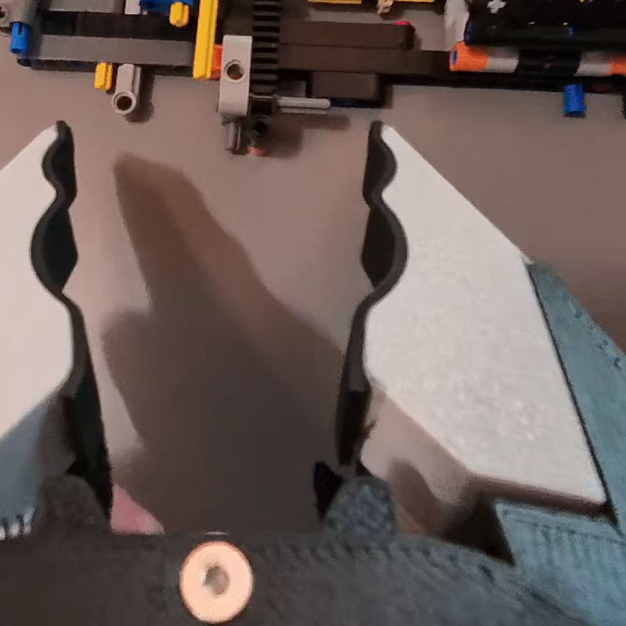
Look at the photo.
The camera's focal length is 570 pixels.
Tell me how far into the scene the surface at (240, 373) sits, measured from the camera. 15.8 cm
Tell me how far into the scene the surface at (93, 105) sits, measured from the camera. 15.6 cm
Tell me how far into the scene the surface at (188, 431) sits, measured from the camera. 15.6 cm
Tell me how far into the scene the surface at (159, 403) sits, measured from the camera. 15.5 cm
Tell me how far into the scene the surface at (299, 16) sits, measured from the camera. 16.3 cm
